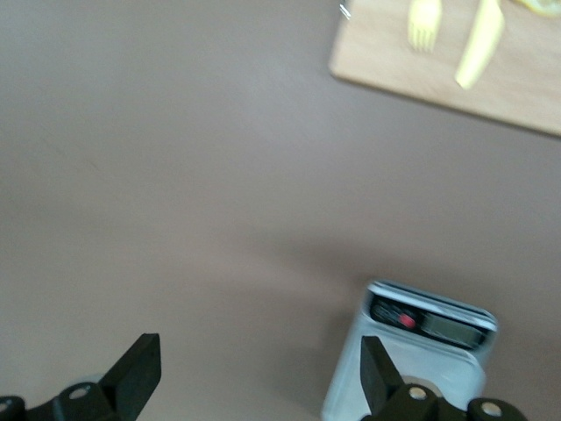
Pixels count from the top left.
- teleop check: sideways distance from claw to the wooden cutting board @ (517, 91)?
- Right by 0.249 meters.
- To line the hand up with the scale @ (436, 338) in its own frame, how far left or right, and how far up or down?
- Right by 0.180 meters and down by 0.093 meters.
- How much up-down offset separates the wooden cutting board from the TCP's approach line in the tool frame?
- Up by 0.171 meters.
